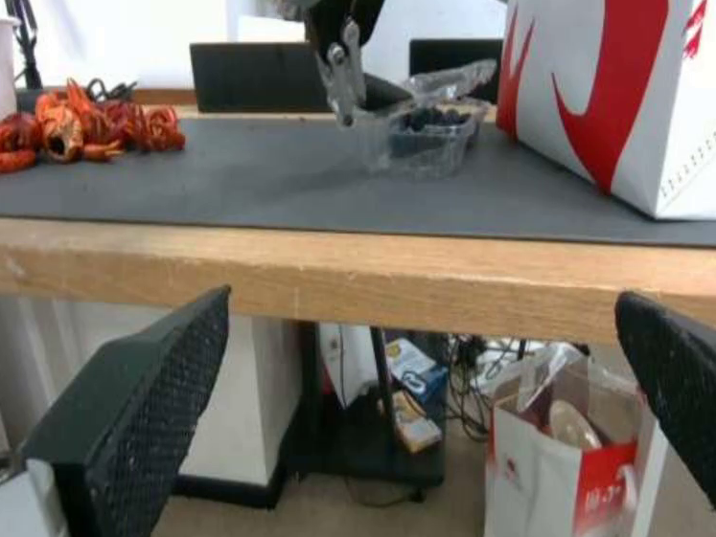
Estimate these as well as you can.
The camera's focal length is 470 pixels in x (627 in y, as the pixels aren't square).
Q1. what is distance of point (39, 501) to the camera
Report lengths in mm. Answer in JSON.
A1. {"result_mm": 63}

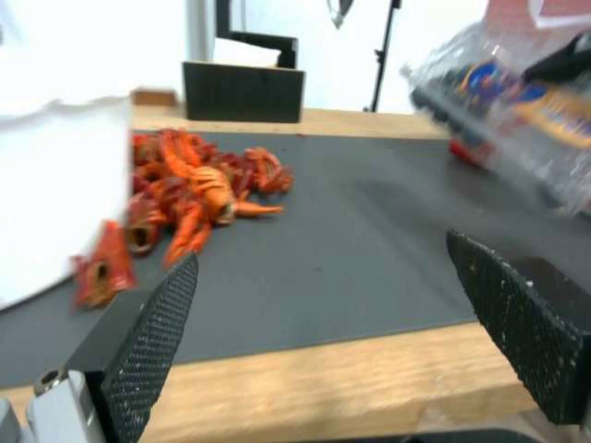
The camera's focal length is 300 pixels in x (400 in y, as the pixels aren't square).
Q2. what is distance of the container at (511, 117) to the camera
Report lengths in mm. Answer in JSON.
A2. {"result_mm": 240}

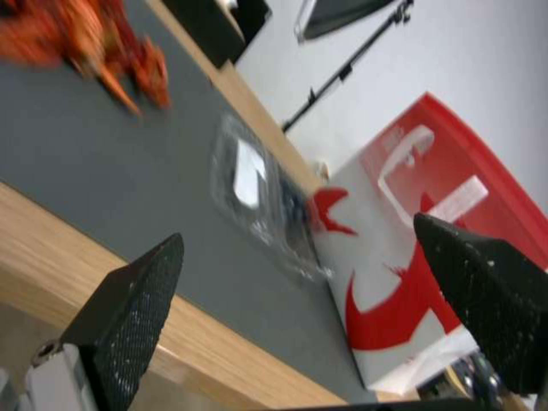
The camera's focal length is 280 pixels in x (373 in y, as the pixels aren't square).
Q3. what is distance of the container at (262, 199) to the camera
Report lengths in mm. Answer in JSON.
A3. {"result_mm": 459}

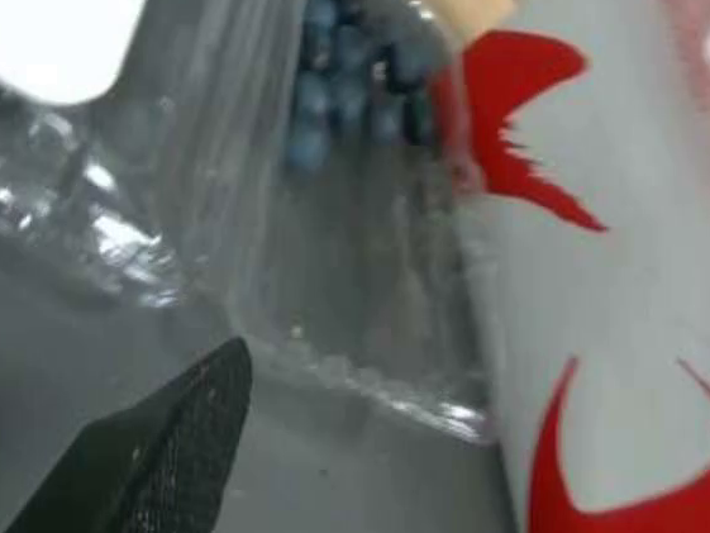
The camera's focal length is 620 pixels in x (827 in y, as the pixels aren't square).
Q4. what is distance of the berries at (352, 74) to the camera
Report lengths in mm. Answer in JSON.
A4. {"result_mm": 312}

